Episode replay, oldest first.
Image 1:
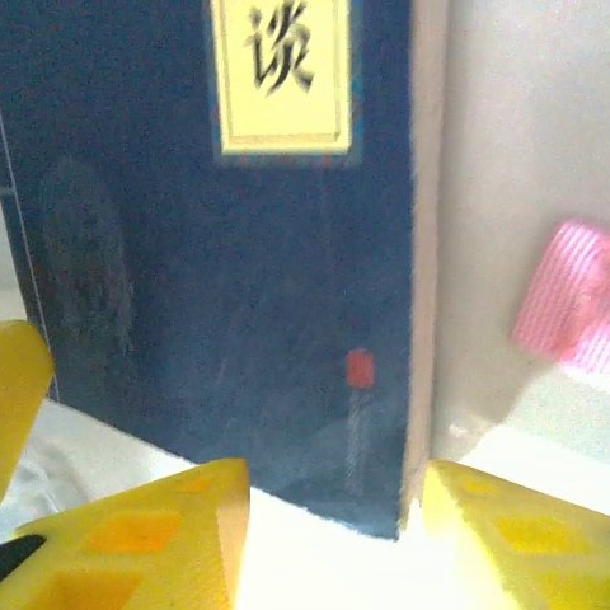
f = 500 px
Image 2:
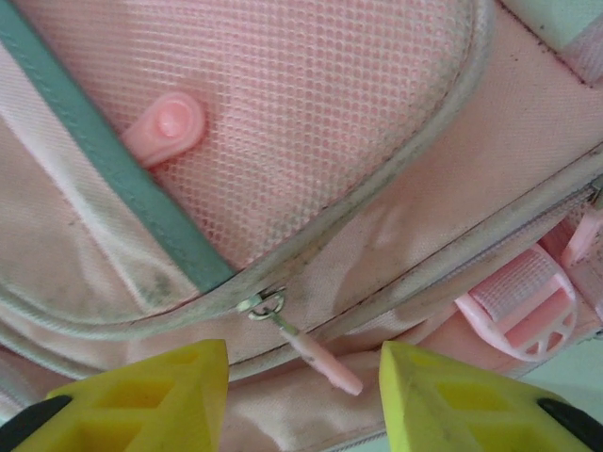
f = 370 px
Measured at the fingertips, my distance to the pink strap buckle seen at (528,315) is 70 millimetres.
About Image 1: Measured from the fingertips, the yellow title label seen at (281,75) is 75 millimetres away.
